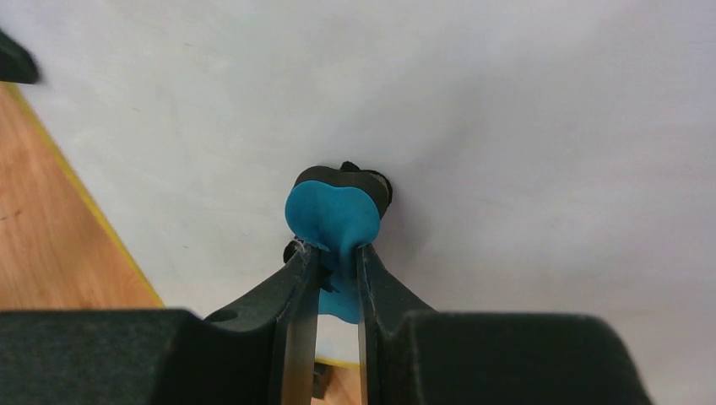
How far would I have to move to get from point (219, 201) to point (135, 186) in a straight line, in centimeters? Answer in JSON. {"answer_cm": 4.5}
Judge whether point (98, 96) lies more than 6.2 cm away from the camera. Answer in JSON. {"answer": true}
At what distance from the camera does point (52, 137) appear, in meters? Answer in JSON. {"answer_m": 0.165}
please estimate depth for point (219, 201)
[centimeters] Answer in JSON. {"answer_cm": 17.2}
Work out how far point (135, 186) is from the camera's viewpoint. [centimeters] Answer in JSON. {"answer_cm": 17.7}
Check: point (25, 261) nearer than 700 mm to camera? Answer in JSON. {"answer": true}
